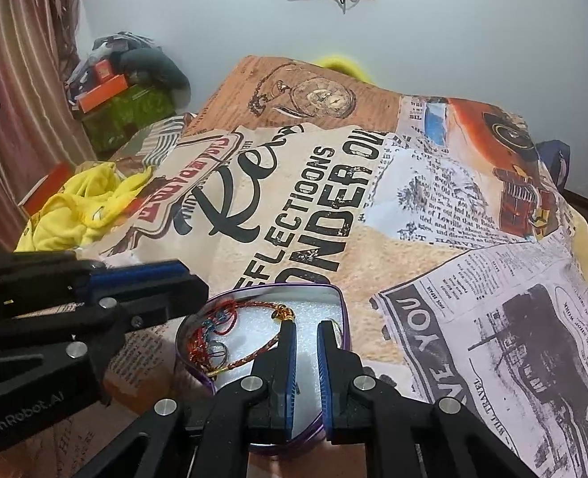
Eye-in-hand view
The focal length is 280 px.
The estimated depth of the spot at (233, 365) from the camera is 13.2cm.
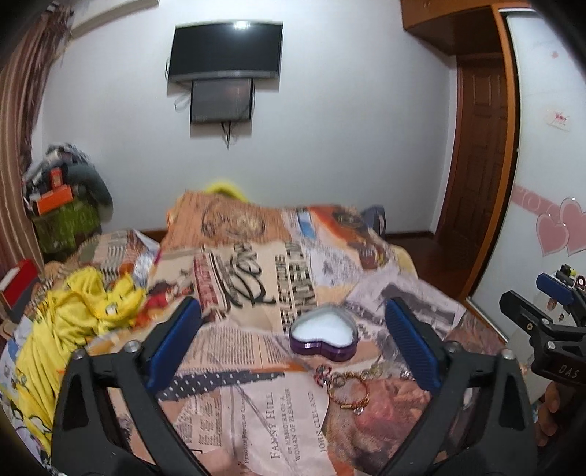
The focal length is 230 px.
The estimated depth of the spot at (398, 358) from the camera is 27.3cm.
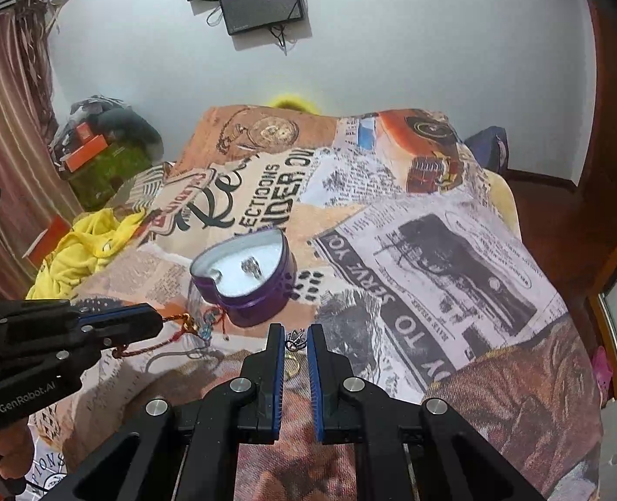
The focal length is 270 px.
The estimated depth of the spot at (351, 418) from the camera is 6.6cm.
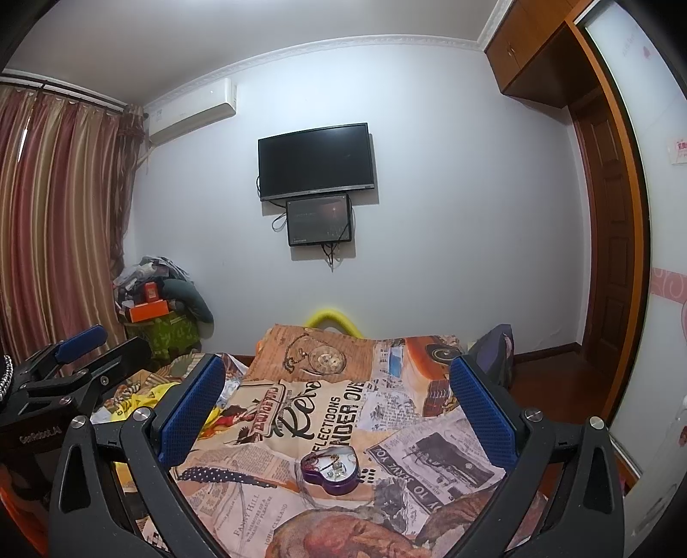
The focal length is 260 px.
The estimated depth of the spot at (189, 266) from the camera is 181.6cm.
